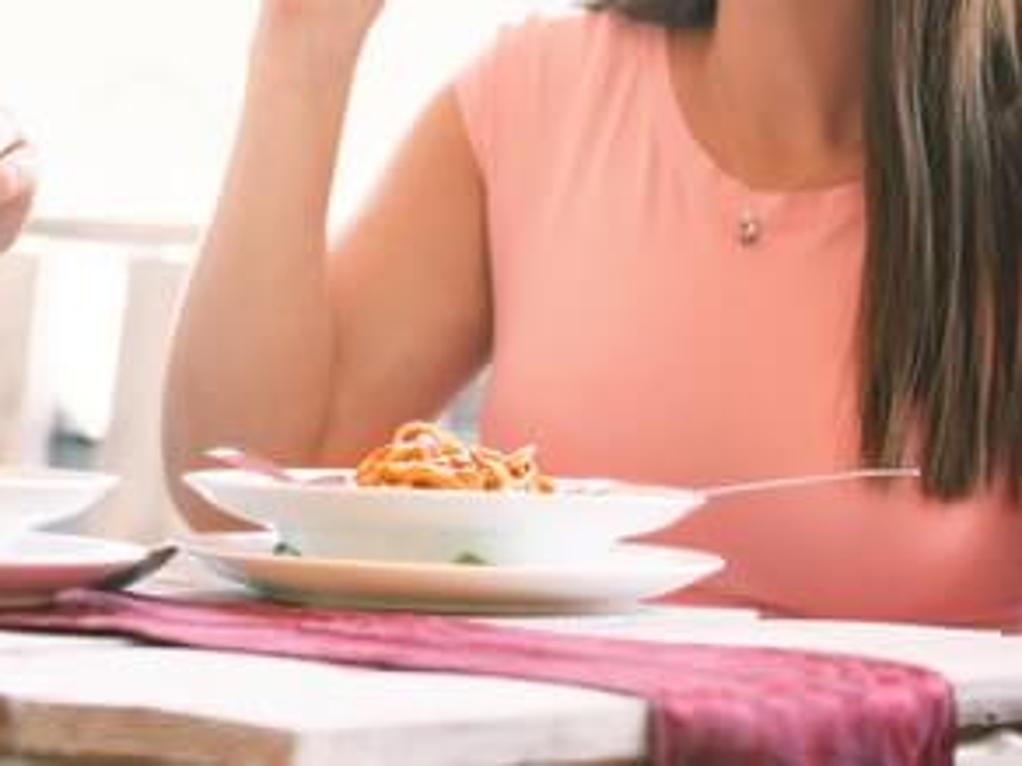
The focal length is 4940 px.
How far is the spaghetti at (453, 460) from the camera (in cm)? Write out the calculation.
Edge pixels: (352, 479), (552, 479)
True size: about 7.7 cm
Apparent size = 552 - 352 = 200 px
Depth = focal length * true size / apparent size = 4940 * 7.7 / 200 = 190.2 cm
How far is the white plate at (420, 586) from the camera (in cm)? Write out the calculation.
Edge pixels: (184, 556), (720, 573)
True size: about 20.0 cm
Apparent size = sqrt((720 - 184)^2 + (573 - 556)^2) = 536 px
Depth = focal length * true size / apparent size = 4940 * 20.0 / 536 = 184.3 cm
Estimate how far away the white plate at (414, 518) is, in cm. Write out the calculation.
Edge pixels: (187, 488), (705, 505)
True size: about 19.5 cm
Apparent size = sqrt((705 - 187)^2 + (505 - 488)^2) = 518 px
Depth = focal length * true size / apparent size = 4940 * 19.5 / 518 = 186.0 cm
